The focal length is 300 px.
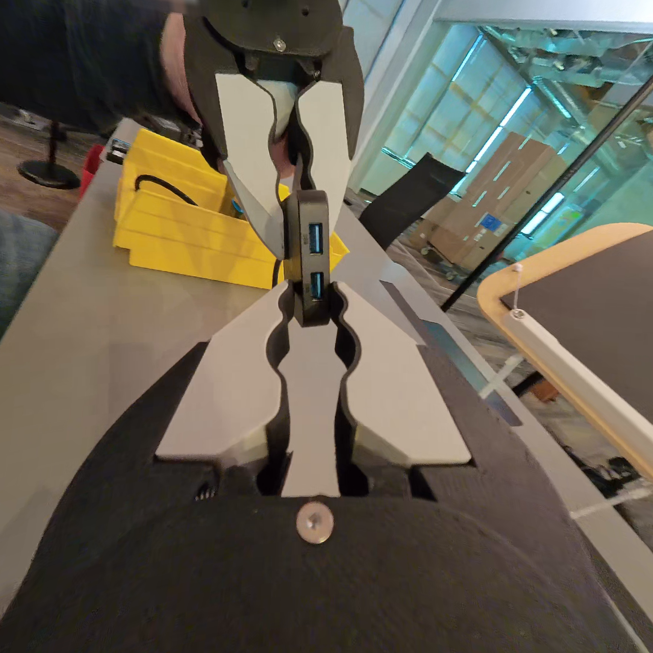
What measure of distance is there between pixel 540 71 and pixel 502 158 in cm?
218.9

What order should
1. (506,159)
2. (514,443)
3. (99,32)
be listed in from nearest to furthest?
(514,443), (99,32), (506,159)

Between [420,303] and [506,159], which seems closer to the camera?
[420,303]

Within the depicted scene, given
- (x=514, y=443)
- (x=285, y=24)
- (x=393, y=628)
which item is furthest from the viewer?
(x=285, y=24)

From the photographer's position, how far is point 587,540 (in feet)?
1.343

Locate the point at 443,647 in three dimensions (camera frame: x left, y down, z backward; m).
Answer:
(-0.015, 0.040, -0.041)

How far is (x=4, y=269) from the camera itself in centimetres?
27.9

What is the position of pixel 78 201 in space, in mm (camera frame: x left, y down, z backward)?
(1289, -649, -1481)

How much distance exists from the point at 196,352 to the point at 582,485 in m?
0.641

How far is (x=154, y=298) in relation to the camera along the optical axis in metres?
0.334

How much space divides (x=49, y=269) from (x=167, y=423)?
0.339m

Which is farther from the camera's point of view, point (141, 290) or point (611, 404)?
point (141, 290)

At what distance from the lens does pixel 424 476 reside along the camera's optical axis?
63 mm

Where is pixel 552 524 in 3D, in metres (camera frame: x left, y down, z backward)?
(-0.039, 0.035, -0.057)

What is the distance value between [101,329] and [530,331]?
0.423m

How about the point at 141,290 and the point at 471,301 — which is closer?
the point at 141,290

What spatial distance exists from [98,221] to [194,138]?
0.623 meters

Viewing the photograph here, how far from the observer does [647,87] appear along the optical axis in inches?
52.98

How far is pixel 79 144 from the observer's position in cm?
185.9

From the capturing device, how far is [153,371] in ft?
0.889

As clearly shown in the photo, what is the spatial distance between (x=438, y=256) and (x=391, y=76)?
276.3 centimetres

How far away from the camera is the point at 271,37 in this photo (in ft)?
0.469

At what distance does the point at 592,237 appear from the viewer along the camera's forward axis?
0.400 meters
